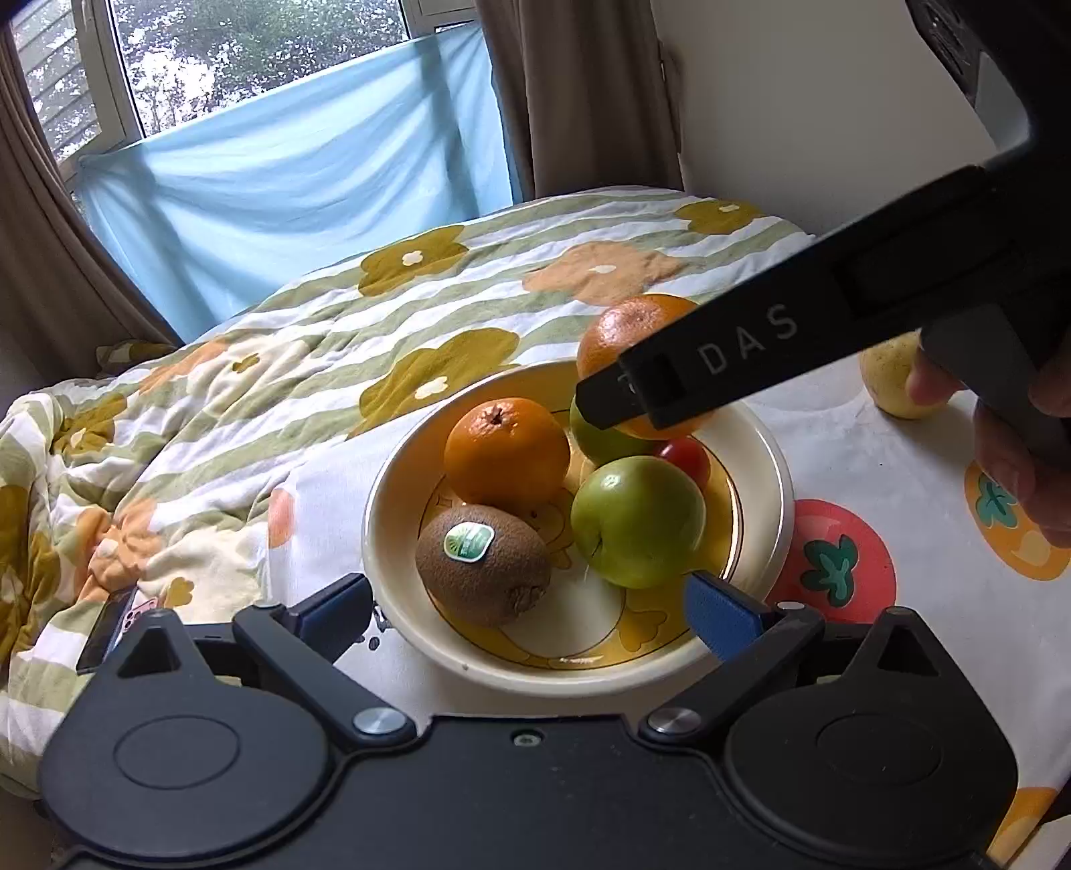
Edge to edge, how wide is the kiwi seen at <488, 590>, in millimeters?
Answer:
56 mm or so.
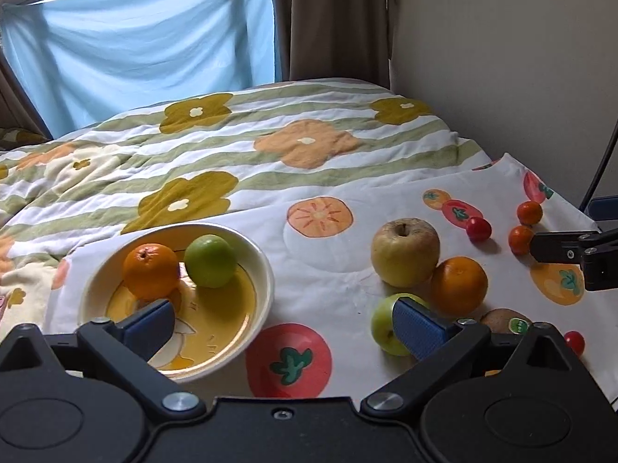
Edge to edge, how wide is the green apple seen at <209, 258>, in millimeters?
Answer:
53 mm or so.
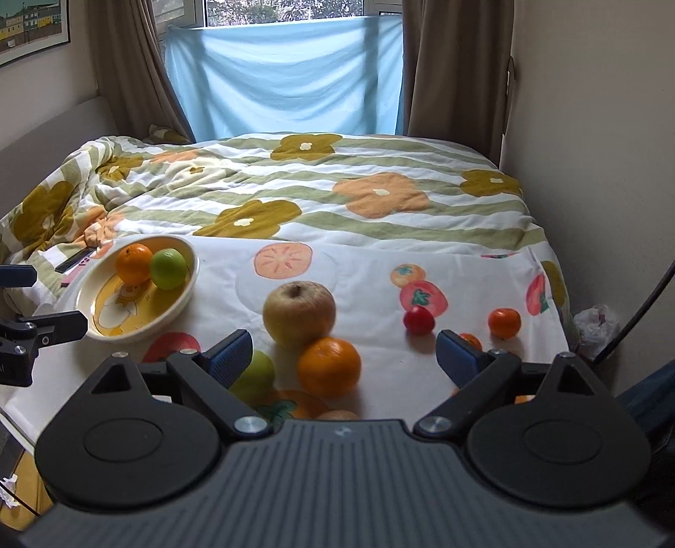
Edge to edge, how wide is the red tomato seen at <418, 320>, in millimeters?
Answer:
32 mm or so.
